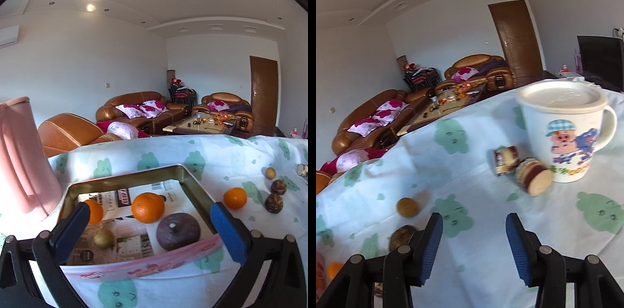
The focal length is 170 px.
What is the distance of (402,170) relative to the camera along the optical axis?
0.736 ft

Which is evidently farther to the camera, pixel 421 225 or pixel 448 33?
pixel 448 33

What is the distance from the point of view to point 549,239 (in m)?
0.125

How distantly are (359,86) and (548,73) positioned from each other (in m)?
4.162

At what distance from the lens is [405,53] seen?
3.704 meters

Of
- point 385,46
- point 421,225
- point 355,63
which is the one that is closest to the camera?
point 421,225

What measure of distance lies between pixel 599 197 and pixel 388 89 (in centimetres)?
411.0

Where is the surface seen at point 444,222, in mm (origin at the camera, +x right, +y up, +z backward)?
(-29, -77, -179)

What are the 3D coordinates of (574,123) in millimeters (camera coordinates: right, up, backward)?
(89, 28, -123)

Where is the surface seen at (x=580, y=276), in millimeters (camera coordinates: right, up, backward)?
(47, -50, -45)

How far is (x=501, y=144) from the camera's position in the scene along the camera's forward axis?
24.2cm

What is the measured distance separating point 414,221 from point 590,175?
22.7 centimetres

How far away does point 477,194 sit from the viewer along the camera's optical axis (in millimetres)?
200

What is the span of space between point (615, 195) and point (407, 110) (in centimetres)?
290.1

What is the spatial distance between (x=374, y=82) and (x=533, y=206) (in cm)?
386.6

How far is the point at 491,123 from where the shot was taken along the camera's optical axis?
9.75 inches

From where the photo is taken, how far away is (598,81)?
122.5 centimetres

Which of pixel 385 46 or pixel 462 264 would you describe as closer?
pixel 462 264

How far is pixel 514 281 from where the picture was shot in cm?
10.4

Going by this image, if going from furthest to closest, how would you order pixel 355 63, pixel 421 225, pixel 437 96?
pixel 355 63
pixel 437 96
pixel 421 225

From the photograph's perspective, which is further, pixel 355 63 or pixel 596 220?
pixel 355 63

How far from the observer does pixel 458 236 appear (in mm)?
158

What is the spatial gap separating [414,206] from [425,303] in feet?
0.399
